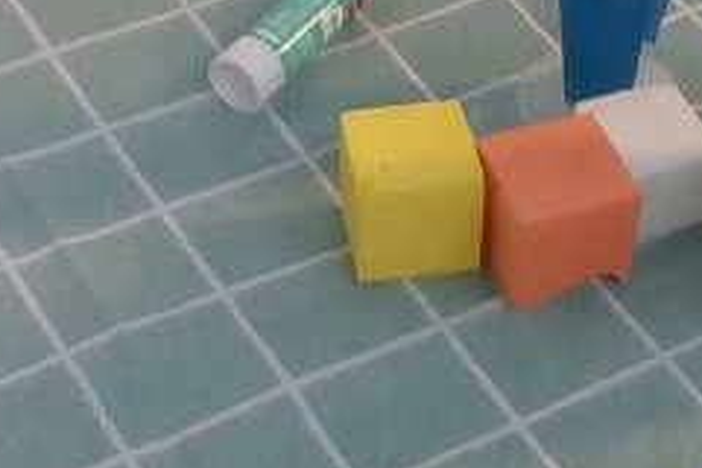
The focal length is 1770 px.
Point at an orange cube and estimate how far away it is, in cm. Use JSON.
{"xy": [563, 188], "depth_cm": 47.9}
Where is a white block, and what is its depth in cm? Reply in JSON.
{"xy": [653, 127], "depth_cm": 50.6}
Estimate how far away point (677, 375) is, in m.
0.487
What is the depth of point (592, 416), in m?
0.477
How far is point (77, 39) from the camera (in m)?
0.565
